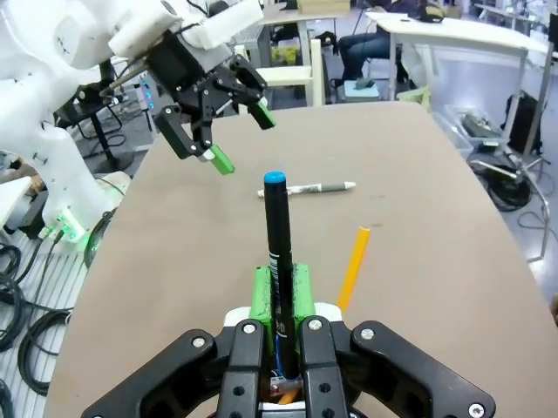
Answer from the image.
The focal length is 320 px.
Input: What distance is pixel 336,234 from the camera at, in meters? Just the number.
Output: 0.385
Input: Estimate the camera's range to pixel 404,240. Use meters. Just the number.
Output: 0.363
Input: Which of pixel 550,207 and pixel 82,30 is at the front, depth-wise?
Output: pixel 82,30
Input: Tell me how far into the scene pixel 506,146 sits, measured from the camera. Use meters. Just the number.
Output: 1.753
